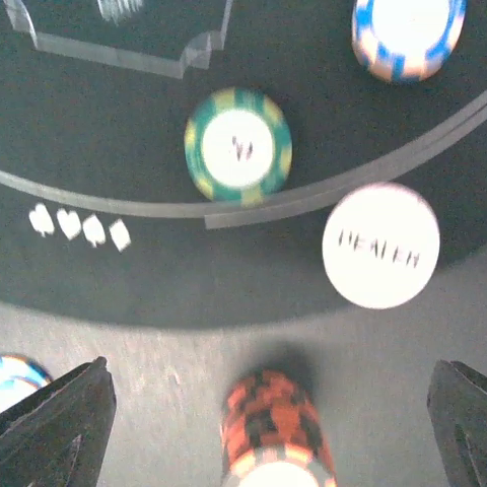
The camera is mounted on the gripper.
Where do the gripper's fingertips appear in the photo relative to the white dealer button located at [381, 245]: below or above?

Below

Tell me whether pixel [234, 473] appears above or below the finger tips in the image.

Below

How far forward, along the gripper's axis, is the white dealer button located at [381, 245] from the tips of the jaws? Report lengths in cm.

Around 7.4 centimeters

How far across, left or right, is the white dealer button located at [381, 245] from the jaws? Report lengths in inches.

Right by 1.8 inches

